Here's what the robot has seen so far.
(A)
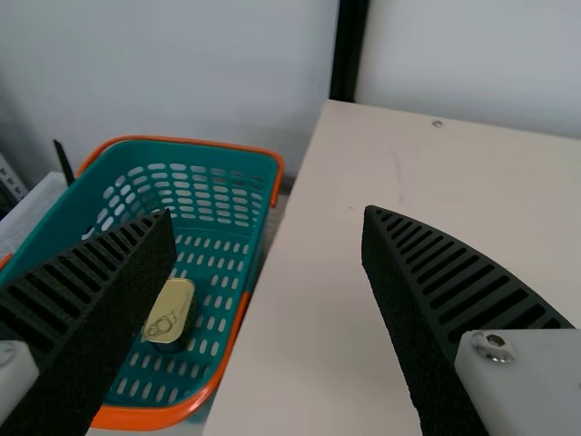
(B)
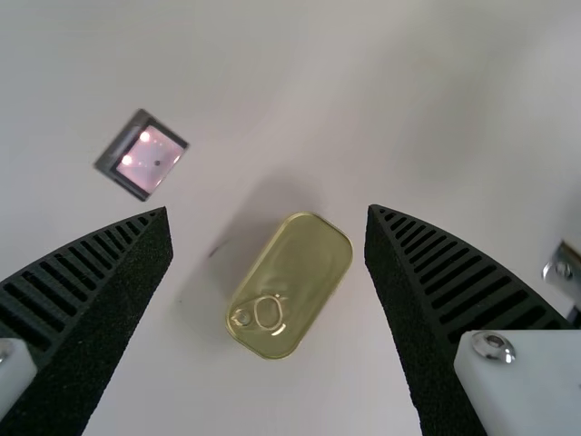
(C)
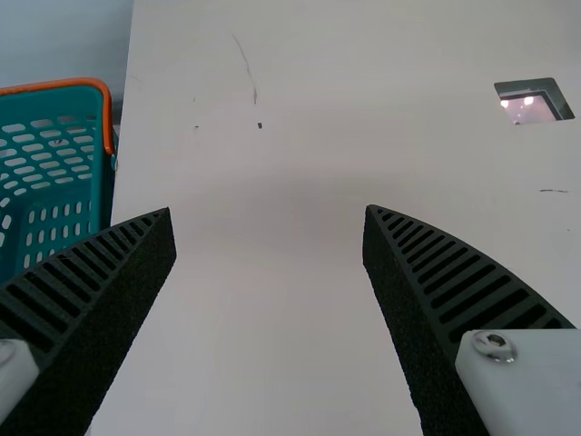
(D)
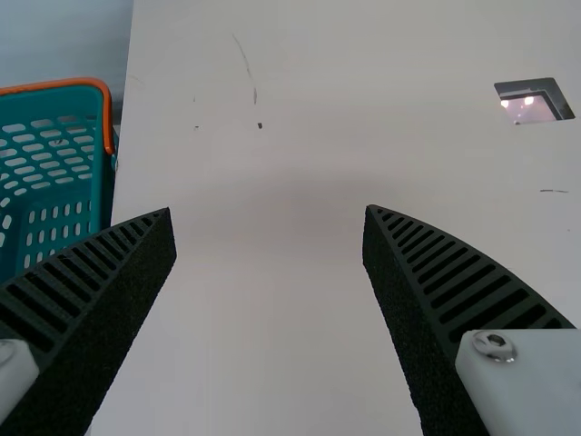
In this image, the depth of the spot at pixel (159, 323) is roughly 25.5 cm.
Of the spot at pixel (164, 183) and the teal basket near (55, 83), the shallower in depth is the spot at pixel (164, 183).
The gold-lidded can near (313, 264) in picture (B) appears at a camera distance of 25.8 cm.
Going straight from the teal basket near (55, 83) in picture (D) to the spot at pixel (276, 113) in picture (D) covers 28.0 cm.
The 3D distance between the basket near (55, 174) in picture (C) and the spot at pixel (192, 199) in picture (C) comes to 34.1 cm.
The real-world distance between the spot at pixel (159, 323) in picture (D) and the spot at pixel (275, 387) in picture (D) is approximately 9.4 cm.
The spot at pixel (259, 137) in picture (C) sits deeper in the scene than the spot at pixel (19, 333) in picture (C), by 24.5 cm.
